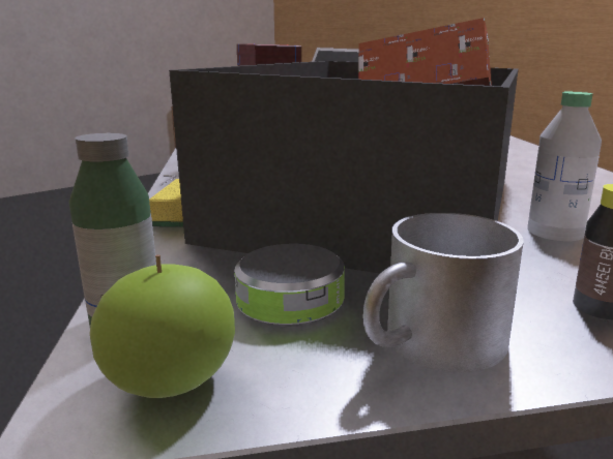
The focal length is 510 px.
Q: Could you estimate how much farther the surface at 385,313 is from the camera than the bottle seen at 109,216, in cm? No need to be exact.
A: 5 cm
Q: Report the depth value at the mug seen at 447,292. In cm, please. No need to be exact.
A: 31 cm
Q: Please report the distance between the lens and the can seen at 289,284. In cm, please. No need to be exact.
A: 37 cm
Q: Not the pixel distance, the real one: how far is the surface at 544,406 from the can seen at 289,284, in cm? No need to be exact.
A: 18 cm
